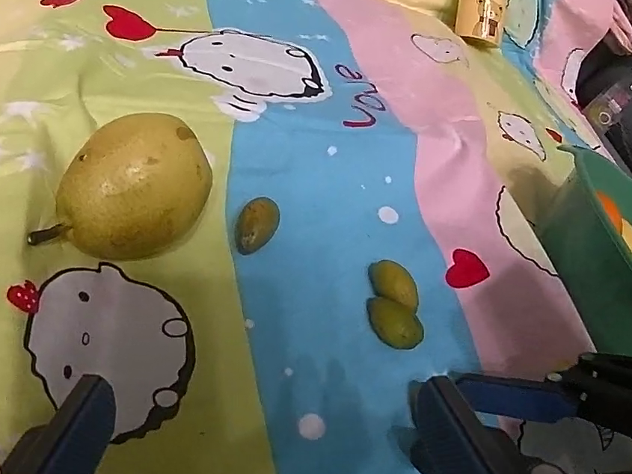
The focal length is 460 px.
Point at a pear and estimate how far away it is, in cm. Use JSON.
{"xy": [135, 188], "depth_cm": 15.9}
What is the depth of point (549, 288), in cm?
23.6
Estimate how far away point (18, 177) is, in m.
0.159
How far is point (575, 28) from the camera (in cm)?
60.9
